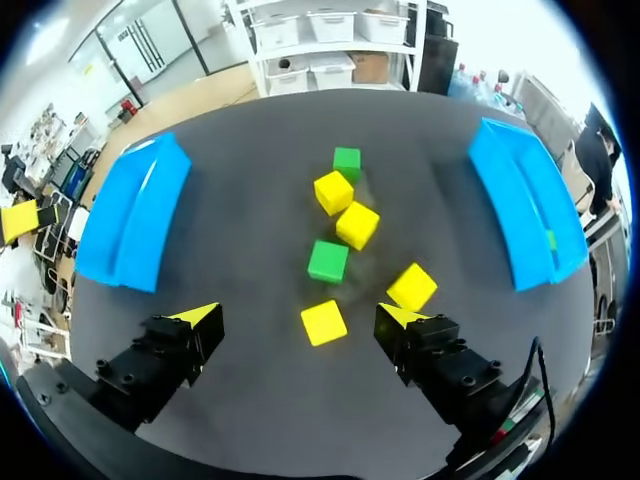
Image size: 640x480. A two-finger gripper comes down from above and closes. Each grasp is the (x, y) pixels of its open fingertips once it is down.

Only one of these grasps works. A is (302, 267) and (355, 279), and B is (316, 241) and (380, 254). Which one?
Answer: A

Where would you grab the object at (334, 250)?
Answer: [[303, 263], [356, 273]]

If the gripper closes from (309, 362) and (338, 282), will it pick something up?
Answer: No

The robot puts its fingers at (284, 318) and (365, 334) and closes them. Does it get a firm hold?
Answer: Yes

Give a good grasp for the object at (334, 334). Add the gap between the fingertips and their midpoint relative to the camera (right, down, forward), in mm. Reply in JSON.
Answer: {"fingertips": [[298, 333], [352, 312]], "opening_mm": 52, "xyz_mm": [15, 79, 176]}

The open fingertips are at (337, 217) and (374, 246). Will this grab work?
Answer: Yes

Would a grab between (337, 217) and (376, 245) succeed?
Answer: Yes

